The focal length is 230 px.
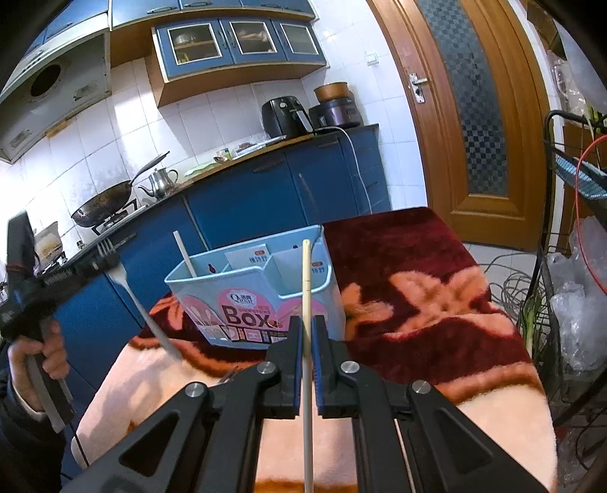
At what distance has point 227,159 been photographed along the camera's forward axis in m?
1.05

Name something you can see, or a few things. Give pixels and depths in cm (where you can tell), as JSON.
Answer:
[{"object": "wooden door", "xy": [474, 114], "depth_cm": 76.6}, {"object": "thin metal fork", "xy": [129, 288]}, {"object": "light blue plastic utensil box", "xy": [227, 281], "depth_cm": 20.7}, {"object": "plush dark red blanket", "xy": [398, 273], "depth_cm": 29.2}]

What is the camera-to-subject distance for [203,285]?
21.8 cm

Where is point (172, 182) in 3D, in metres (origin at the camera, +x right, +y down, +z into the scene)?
(-0.674, -0.411, 1.002)

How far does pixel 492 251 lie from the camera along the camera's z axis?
1.05m

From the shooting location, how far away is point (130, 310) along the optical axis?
64.1cm

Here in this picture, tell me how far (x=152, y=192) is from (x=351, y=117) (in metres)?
1.22

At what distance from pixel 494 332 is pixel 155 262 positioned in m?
0.87

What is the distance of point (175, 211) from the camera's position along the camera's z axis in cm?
69.5

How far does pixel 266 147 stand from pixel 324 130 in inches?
20.38

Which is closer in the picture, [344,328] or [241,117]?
[344,328]

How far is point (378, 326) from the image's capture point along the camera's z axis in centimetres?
25.2

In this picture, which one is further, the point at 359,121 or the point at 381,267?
the point at 359,121

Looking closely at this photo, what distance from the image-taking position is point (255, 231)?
3.037ft

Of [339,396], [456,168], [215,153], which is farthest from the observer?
[215,153]

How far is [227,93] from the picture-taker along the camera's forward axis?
1.11 meters

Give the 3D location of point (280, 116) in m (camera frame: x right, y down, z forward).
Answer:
(-0.128, -0.796, 1.075)

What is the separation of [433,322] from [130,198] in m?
1.30
